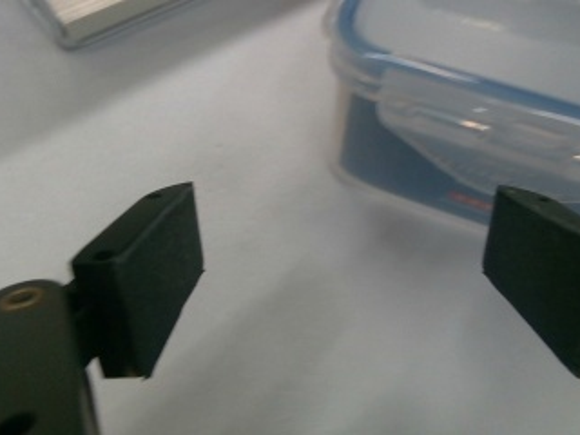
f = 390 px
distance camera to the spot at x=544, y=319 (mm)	81
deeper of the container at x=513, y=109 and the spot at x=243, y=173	spot at x=243, y=173
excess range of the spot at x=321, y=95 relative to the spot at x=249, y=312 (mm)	50
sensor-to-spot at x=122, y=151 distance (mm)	172
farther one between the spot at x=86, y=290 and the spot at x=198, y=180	spot at x=198, y=180
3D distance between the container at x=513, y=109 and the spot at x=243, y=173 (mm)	102
